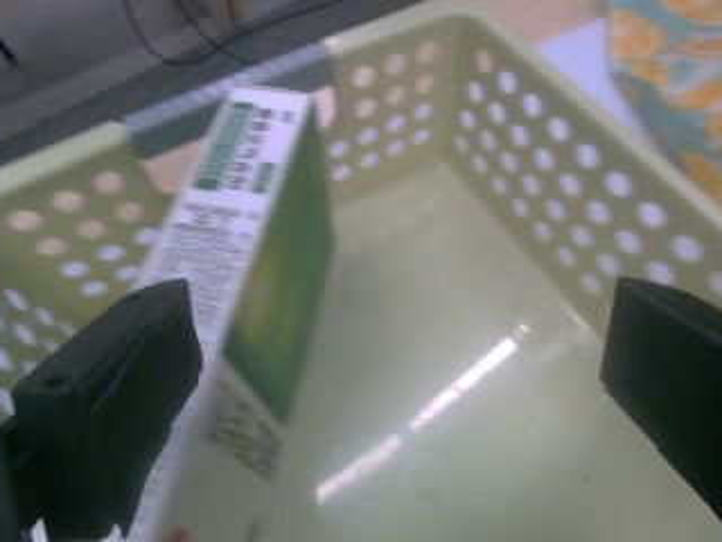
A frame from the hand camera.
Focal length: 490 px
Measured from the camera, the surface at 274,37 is 132.0 cm away.
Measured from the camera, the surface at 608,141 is 16.4 cm away.
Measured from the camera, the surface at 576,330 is 21.3 cm away.
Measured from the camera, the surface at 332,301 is 22.0 cm away.
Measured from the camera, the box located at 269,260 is 13.9 cm away.
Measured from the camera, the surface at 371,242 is 23.4 cm away.
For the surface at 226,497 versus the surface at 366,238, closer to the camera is the surface at 226,497.
